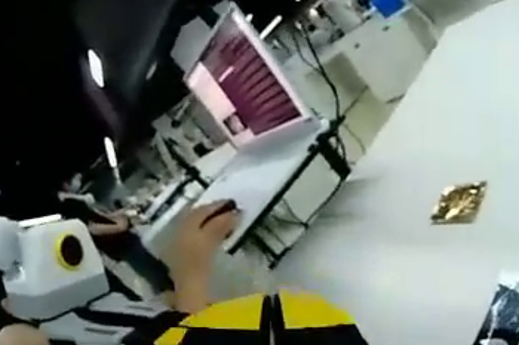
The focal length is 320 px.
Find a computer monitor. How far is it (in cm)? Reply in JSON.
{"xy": [236, 80], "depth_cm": 59.0}
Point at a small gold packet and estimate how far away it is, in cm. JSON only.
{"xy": [460, 200], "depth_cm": 32.8}
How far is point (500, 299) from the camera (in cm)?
19.0
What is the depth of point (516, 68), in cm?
42.4
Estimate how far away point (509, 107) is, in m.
0.374
